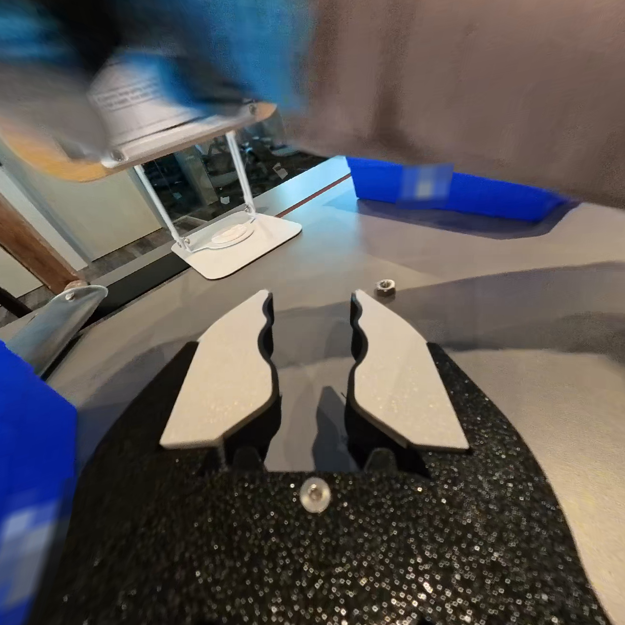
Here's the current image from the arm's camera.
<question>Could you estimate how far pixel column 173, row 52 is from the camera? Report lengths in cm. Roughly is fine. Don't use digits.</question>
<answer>ten centimetres</answer>
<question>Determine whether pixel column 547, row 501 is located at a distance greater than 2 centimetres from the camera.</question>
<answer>yes</answer>
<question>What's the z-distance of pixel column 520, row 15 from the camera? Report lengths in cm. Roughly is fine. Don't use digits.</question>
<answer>ten centimetres</answer>
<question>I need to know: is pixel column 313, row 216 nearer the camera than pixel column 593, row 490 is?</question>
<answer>no</answer>
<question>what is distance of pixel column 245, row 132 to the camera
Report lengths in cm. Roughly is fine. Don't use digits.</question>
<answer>three hundred thirty-nine centimetres</answer>
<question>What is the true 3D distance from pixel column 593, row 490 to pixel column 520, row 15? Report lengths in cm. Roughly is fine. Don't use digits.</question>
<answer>twenty centimetres</answer>
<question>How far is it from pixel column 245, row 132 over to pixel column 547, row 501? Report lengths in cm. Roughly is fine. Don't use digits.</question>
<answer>four hundred twenty centimetres</answer>
